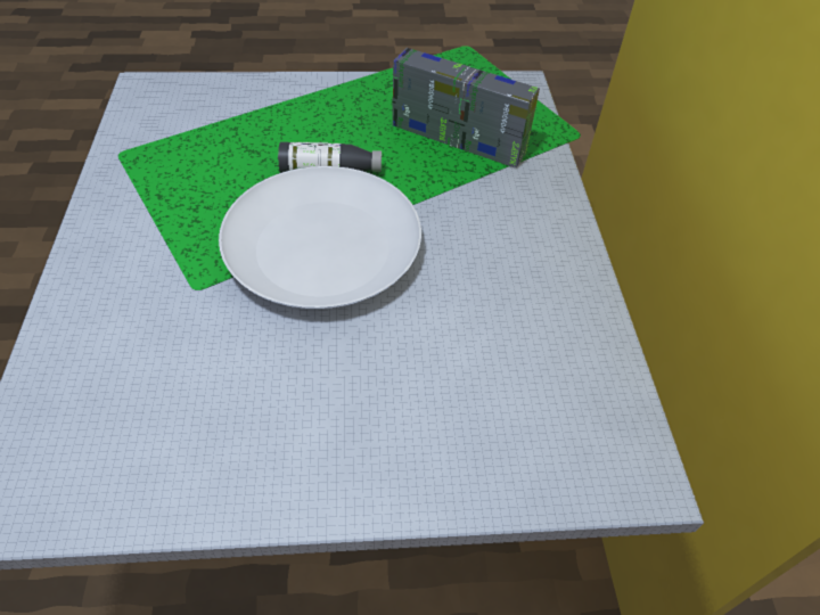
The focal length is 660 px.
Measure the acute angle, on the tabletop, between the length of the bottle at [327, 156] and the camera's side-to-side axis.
Approx. 0 degrees.
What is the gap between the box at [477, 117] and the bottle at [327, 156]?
Approx. 10.1 cm.
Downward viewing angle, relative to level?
Approx. 50 degrees.
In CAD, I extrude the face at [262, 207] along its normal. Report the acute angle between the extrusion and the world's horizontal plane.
Approx. 59 degrees.
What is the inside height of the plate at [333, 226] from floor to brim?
Approx. 3.0 cm.
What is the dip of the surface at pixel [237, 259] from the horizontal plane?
Approx. 35 degrees.
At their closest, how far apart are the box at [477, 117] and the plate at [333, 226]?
Approx. 15.8 cm.
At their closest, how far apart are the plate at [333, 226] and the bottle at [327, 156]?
Approx. 0.6 cm.
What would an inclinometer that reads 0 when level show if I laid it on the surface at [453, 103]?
Approx. 90 degrees.
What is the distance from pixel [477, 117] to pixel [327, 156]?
Approx. 22.9 cm.
